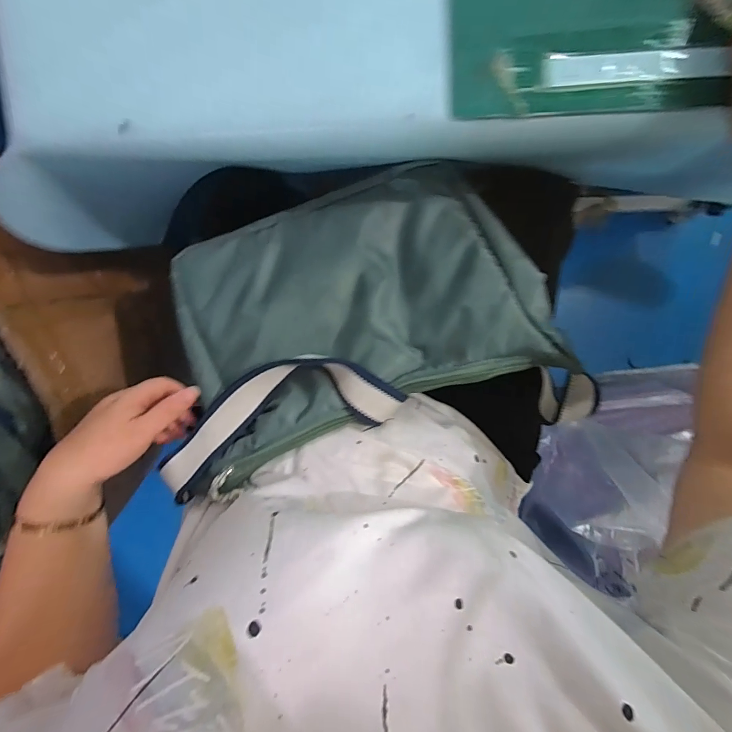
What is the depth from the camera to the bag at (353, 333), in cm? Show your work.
Opposite edges: (161, 473), (593, 378)
True span across the view ≈ 47.9 cm
Apparent span = sqrt((593 - 161)^2 + (473 - 378)^2) = 442 px
Focal length ≈ 380 px
Distance from the camera = focal length * true span / apparent span = 380 * 47.9 / 442 = 41.2 cm
